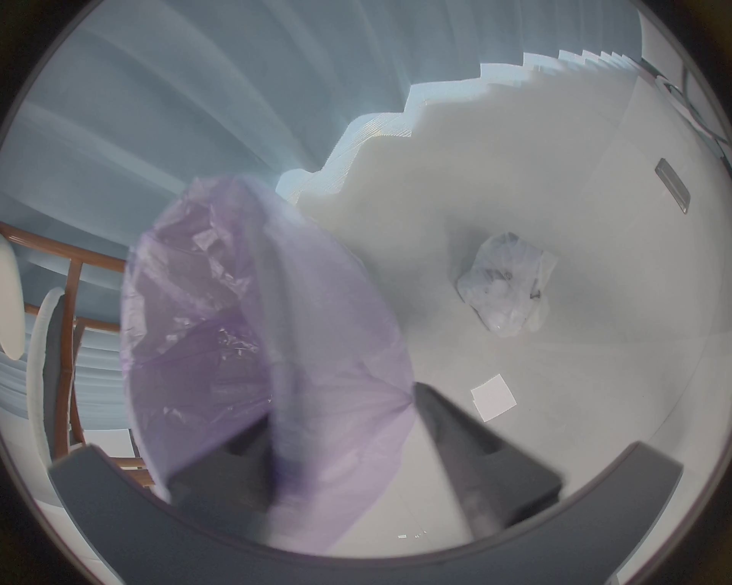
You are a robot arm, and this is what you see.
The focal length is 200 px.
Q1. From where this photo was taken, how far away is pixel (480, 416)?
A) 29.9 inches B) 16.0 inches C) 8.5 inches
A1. C) 8.5 inches

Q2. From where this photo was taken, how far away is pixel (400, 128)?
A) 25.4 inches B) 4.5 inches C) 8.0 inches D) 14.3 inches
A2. D) 14.3 inches

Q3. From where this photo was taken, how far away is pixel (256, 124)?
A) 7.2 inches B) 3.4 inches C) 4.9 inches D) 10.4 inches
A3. D) 10.4 inches

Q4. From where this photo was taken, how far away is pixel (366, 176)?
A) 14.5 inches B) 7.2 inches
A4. A) 14.5 inches

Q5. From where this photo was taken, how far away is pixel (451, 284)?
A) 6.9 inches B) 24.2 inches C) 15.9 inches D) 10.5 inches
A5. D) 10.5 inches

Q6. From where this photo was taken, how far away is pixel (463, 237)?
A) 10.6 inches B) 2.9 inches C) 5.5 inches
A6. A) 10.6 inches

